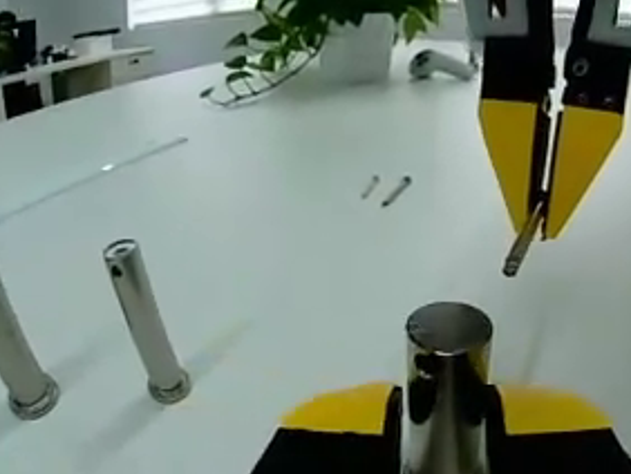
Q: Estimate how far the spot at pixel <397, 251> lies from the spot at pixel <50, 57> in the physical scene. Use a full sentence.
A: The spot at pixel <397, 251> lies at a distance from the spot at pixel <50, 57> of about 375.4 centimeters.
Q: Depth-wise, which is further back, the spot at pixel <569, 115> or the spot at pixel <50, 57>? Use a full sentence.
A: In this photo, of the spot at pixel <569, 115> and the spot at pixel <50, 57>, the more distant one is the spot at pixel <50, 57>.
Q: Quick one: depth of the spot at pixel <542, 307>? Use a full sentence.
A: The spot at pixel <542, 307> is at a depth of 20.0 centimeters.
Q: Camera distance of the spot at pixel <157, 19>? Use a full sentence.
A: From where the picture was taken, the spot at pixel <157, 19> is about 354.6 centimeters away.
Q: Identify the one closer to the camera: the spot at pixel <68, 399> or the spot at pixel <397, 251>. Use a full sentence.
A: Comparing the spot at pixel <68, 399> with the spot at pixel <397, 251>, the nearer to the camera is the spot at pixel <68, 399>.
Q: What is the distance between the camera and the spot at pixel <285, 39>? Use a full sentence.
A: The camera sees the spot at pixel <285, 39> at a depth of 72.6 centimeters.
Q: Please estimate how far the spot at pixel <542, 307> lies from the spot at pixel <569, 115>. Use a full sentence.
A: A string stretched from the spot at pixel <542, 307> to the spot at pixel <569, 115> would measure 10.5 centimeters.
